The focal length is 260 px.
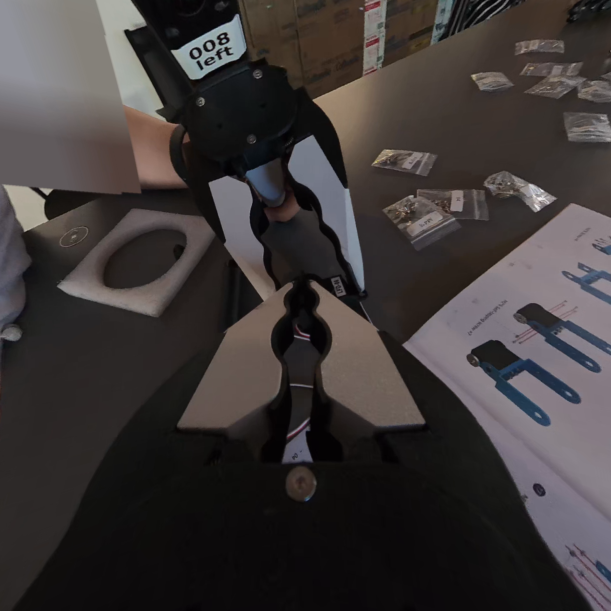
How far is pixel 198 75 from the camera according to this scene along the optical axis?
0.156m

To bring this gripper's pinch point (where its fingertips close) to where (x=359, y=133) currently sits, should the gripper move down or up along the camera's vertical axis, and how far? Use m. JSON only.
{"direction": "up", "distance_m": 0.215}

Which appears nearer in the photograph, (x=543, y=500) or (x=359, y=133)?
(x=543, y=500)

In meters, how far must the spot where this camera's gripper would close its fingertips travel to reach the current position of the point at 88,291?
0.214

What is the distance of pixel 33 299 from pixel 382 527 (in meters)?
0.361

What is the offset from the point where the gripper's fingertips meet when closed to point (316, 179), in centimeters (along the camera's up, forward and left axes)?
(6.5, 0.6, -0.9)

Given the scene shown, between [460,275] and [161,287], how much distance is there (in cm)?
25.1

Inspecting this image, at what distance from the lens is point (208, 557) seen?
0.041m

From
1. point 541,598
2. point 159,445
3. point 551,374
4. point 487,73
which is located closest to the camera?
point 541,598

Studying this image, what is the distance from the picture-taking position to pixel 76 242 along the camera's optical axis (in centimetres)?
29.9

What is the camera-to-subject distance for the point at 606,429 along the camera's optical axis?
130 millimetres

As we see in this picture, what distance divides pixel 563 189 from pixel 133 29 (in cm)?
235.3

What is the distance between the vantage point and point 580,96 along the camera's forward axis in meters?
0.308

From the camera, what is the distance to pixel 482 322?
17.0 cm

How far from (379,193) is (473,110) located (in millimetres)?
199

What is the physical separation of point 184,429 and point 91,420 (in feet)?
0.585

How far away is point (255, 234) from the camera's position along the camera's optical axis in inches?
6.46

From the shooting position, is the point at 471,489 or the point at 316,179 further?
the point at 316,179

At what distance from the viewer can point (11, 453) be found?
0.179 meters

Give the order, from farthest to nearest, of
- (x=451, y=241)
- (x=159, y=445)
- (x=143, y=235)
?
(x=143, y=235) → (x=451, y=241) → (x=159, y=445)

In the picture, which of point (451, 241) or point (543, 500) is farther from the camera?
point (451, 241)

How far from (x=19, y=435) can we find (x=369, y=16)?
3.478 metres

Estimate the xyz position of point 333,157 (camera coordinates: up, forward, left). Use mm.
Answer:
(92, 159, -18)

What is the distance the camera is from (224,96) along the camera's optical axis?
161mm

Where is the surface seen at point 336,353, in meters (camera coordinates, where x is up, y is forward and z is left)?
(-0.016, 0.086, -0.010)

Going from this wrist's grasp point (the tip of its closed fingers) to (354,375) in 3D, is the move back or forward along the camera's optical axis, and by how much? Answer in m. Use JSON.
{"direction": "back", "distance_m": 0.075}

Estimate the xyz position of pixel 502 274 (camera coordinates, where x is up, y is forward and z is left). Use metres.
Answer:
(0.023, 0.191, -0.146)
